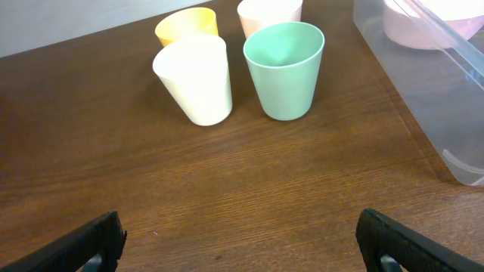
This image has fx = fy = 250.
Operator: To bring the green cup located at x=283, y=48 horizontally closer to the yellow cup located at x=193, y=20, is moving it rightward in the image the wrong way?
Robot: yes
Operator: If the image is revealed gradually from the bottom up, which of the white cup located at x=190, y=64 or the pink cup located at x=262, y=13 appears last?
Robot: the pink cup
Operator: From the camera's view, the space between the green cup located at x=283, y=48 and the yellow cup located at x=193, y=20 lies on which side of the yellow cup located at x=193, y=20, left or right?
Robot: right
